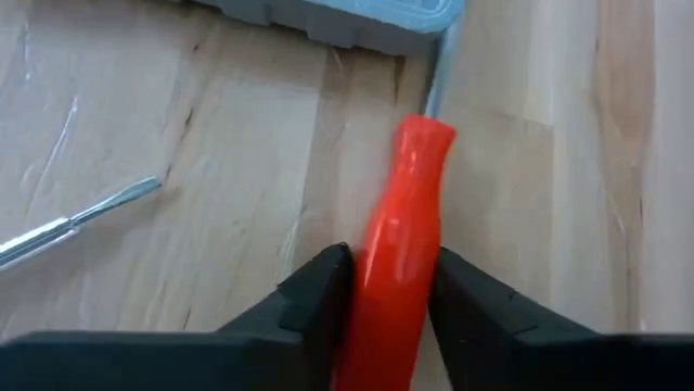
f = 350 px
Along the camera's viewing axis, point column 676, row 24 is 4.7 inches out.
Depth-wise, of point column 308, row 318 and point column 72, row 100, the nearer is point column 308, row 318.
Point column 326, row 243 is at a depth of 3.6 inches.
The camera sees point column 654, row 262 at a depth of 4.3 inches.
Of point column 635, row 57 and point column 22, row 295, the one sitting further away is point column 635, row 57.
